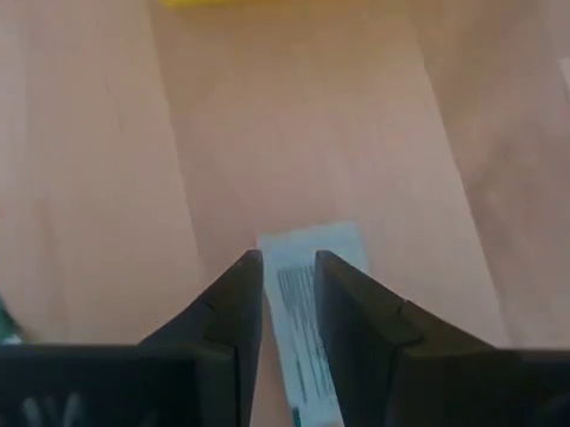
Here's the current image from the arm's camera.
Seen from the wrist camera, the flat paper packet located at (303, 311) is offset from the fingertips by 0.2 inches right.
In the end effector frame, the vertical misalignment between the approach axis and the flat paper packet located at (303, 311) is 0.6 inches down.
